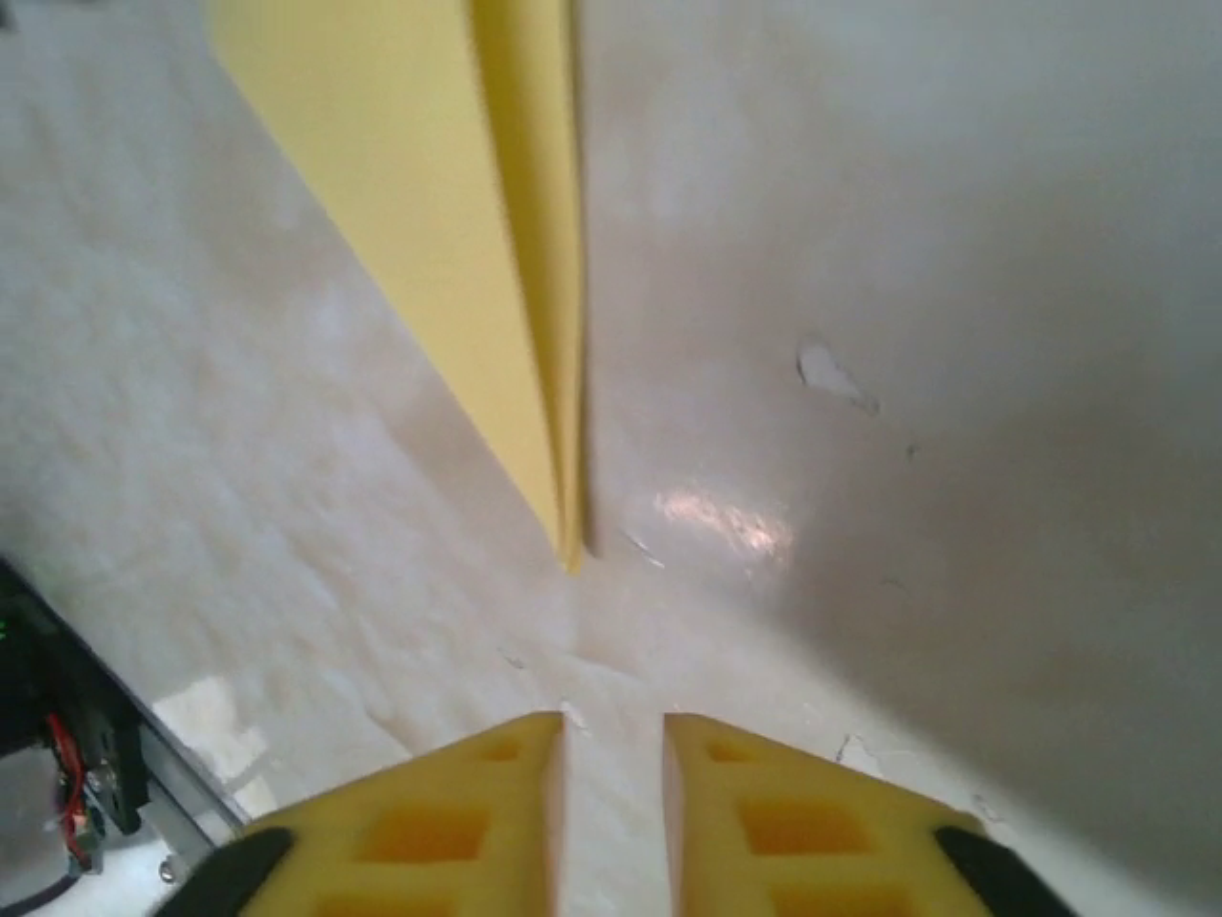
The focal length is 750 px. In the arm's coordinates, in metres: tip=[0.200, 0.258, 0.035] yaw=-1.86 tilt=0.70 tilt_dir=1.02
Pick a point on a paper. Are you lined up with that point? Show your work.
Paper: at (422, 113)
Going straight down, the gripper lands at: (729, 661)
Offset right in the picture ~ -0.062 m
Offset up in the picture ~ 0.083 m
Picture right, in the arm's axes = (cos(yaw), sin(yaw)) = (cos(-1.86), sin(-1.86)) = (-0.285, -0.958)
Picture up, in the arm's axes = (-sin(yaw), cos(yaw)) = (0.958, -0.285)
Move = offset right * picture right + offset up * picture up = -0.062 * (-0.285, -0.958) + 0.083 * (0.958, -0.285) = (0.097, 0.036) m
Goal = tip + move = (0.200, 0.258) + (0.097, 0.036) = (0.297, 0.294) m
Length of the move = sqrt(0.097**2 + 0.036**2) = 0.103 m
Lined up (within 0.02 m)? 0.103 >= 0.02, so no
